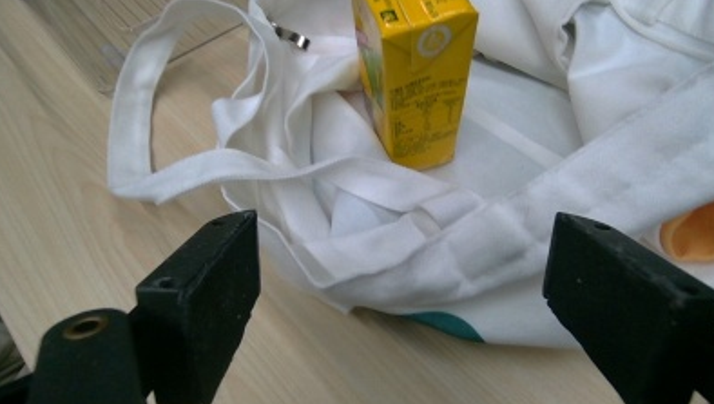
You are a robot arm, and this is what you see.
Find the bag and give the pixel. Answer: (486, 211)
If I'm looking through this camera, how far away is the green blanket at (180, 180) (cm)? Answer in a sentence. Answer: This photo doesn't show any green blanket.
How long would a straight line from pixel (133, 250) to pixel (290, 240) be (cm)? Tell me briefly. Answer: 10 centimeters
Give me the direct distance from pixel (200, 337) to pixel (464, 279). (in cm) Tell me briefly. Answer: 12 centimeters or so.
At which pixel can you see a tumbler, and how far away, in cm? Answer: I can't find the tumbler in this picture.
